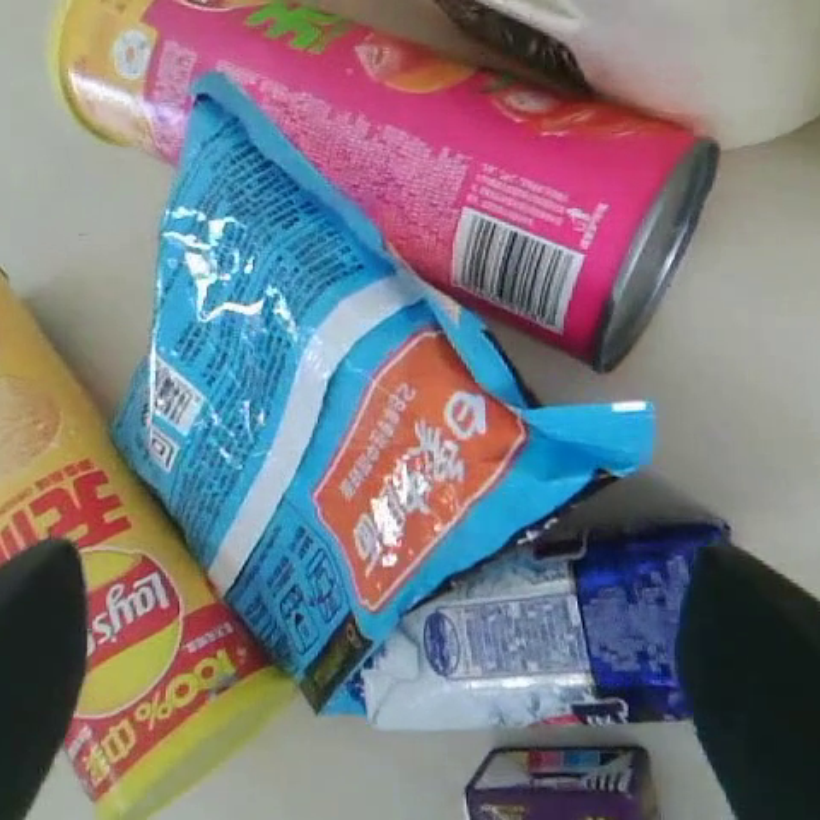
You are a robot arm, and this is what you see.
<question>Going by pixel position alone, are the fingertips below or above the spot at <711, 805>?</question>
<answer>Above.</answer>
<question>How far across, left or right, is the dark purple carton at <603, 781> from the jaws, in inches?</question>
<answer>Right by 2.4 in.</answer>
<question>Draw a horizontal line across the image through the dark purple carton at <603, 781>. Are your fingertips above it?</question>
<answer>Yes.</answer>
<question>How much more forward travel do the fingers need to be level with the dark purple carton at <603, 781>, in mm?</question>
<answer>78 mm.</answer>
